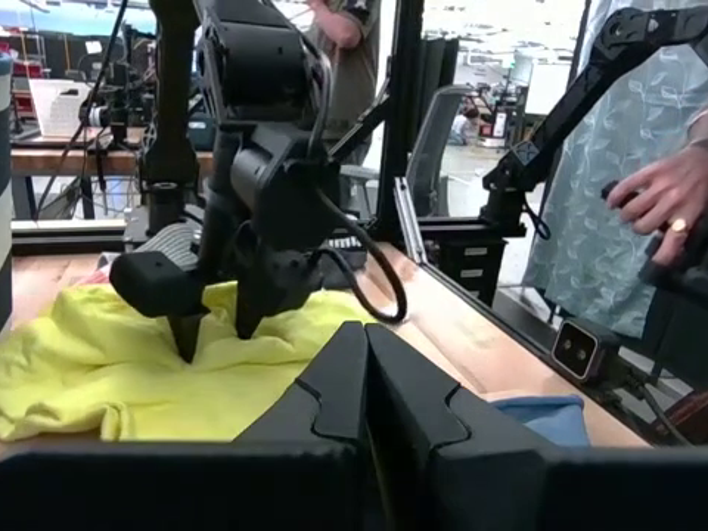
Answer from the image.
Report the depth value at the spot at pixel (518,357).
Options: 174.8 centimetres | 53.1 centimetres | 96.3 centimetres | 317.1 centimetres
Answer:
53.1 centimetres
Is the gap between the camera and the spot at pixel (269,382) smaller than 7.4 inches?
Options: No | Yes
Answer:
No
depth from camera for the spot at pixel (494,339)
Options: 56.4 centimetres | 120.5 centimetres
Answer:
56.4 centimetres
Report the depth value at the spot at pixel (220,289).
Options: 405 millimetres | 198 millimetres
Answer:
405 millimetres
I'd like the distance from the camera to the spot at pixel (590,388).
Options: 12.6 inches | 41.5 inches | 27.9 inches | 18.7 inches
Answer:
18.7 inches
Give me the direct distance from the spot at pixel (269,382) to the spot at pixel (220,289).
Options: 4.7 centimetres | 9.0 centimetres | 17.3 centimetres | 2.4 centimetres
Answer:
9.0 centimetres
